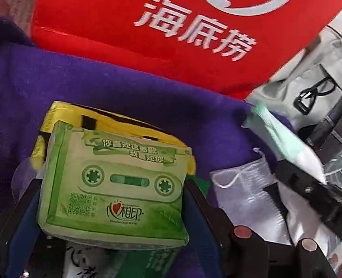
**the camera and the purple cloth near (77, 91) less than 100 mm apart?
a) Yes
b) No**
b

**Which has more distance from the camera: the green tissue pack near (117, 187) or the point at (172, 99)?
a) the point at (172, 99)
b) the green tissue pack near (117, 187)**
a

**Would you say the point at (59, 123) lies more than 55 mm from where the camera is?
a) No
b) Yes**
b

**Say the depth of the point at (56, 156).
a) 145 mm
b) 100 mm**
b

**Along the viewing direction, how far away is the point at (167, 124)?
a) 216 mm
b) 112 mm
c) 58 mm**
a

